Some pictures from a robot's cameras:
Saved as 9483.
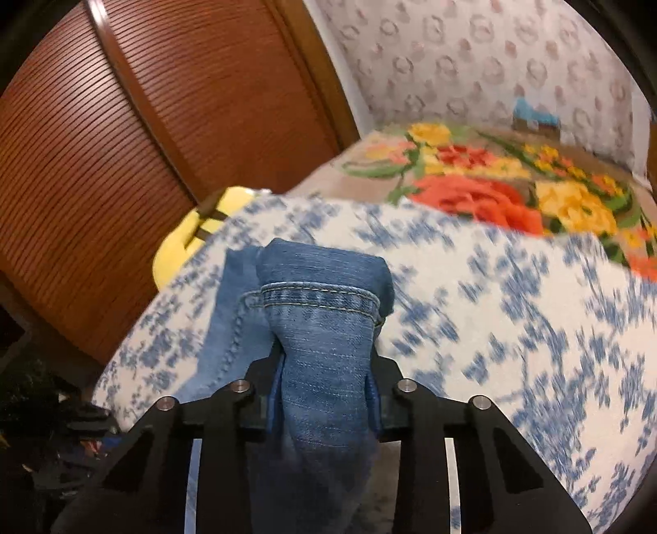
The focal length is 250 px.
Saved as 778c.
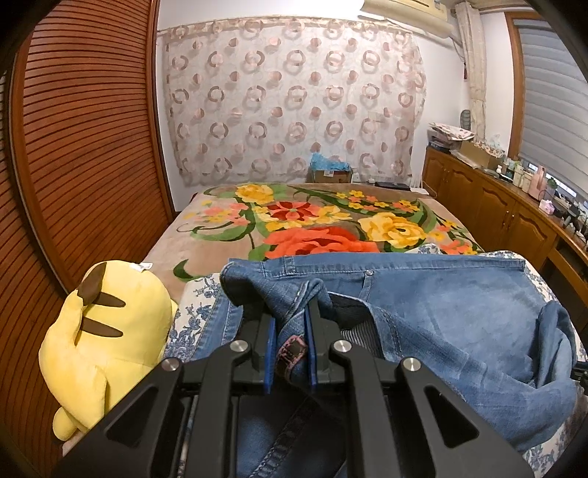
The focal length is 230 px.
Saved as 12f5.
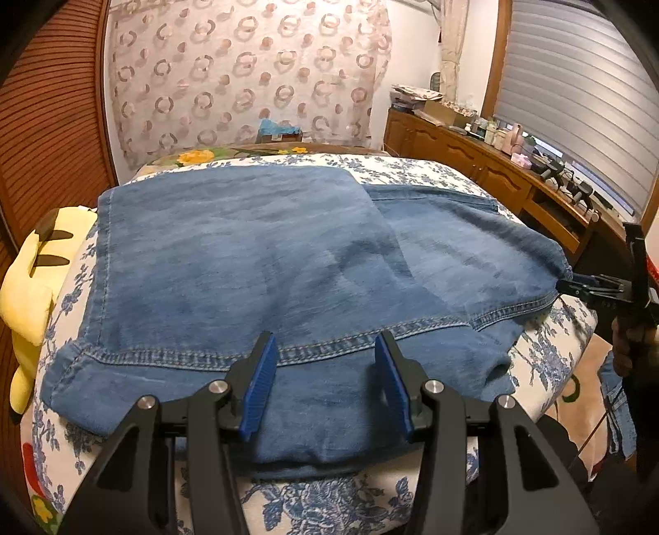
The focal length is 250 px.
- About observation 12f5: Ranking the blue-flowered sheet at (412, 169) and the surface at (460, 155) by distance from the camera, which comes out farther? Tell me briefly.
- The surface at (460, 155), I'd say.
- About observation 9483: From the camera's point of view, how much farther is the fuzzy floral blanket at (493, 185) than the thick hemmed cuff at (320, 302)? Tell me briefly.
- by 510 millimetres
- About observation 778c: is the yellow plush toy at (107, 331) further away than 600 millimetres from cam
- no
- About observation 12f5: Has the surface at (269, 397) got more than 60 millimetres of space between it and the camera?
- yes
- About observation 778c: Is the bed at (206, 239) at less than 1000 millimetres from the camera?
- yes
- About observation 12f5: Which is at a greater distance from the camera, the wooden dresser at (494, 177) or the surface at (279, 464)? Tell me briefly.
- The wooden dresser at (494, 177) is deeper.
